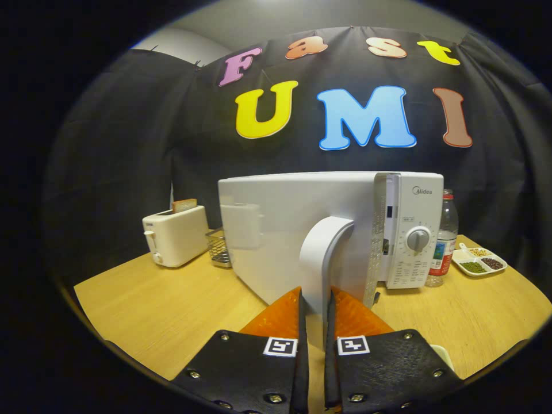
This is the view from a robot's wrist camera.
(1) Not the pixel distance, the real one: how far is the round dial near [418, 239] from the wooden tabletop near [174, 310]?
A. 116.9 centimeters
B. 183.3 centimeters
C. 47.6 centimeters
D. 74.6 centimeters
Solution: C. 47.6 centimeters
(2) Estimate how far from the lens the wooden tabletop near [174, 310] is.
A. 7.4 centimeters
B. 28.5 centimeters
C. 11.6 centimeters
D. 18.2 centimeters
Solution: B. 28.5 centimeters
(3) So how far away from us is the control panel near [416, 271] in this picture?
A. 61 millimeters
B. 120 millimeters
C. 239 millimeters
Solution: C. 239 millimeters
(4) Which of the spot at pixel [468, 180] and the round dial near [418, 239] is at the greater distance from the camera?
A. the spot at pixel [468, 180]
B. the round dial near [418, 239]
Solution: A. the spot at pixel [468, 180]
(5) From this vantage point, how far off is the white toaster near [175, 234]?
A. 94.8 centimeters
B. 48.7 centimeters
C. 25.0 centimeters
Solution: B. 48.7 centimeters
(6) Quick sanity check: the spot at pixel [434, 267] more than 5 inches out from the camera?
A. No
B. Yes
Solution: B. Yes
